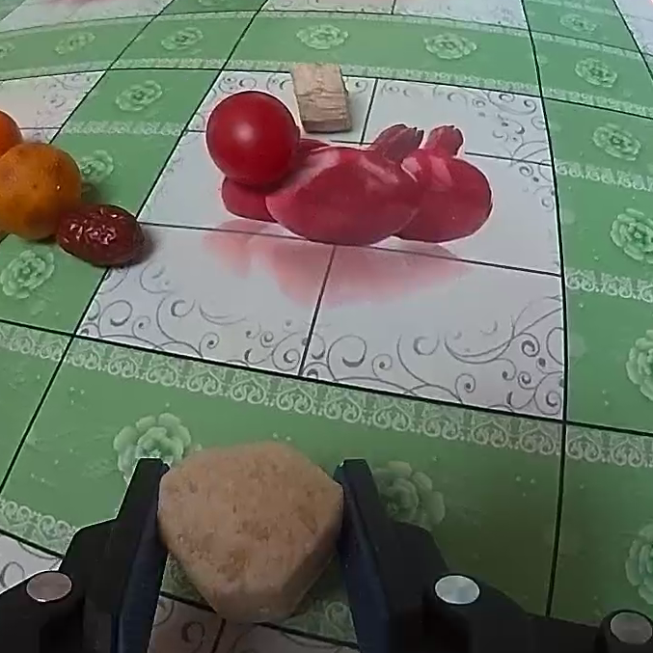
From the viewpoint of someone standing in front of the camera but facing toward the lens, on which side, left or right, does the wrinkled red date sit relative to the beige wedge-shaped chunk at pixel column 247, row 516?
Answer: right
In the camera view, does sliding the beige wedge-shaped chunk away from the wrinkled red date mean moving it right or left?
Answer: right
